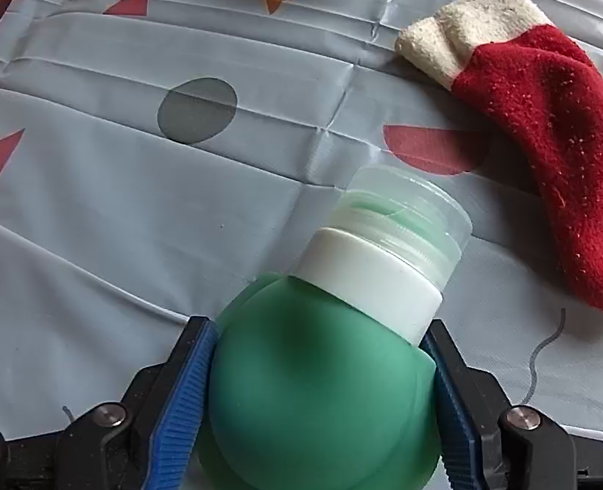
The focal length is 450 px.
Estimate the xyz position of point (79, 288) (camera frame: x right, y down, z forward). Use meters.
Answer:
(-0.074, 0.016, 0.138)

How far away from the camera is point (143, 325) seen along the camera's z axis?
13.2 centimetres

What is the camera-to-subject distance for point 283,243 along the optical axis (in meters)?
0.139

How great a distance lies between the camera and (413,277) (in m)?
0.098

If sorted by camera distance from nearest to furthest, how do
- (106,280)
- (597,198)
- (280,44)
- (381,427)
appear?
(381,427) < (597,198) < (106,280) < (280,44)

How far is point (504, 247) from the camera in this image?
0.433ft

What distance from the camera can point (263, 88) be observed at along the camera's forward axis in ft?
0.533

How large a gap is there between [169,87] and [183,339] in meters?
0.108

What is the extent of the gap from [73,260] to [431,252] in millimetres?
116

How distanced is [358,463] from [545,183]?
0.096 metres

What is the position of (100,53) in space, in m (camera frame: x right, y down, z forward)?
(-0.093, -0.086, 0.179)

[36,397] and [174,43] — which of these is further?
[174,43]

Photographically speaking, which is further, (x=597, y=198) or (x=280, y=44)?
(x=280, y=44)

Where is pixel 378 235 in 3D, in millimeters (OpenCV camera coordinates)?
(17, -2, 101)

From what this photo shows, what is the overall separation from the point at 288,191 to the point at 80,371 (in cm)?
8.9

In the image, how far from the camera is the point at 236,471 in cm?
9.3

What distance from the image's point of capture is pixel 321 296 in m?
0.098

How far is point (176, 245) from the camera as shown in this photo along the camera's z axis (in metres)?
0.142

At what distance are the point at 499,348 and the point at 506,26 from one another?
125 mm

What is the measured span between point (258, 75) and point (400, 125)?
0.058 meters

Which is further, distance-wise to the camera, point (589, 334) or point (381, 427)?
point (589, 334)

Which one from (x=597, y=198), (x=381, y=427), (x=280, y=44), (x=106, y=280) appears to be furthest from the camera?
(x=280, y=44)

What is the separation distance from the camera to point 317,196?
0.144 m
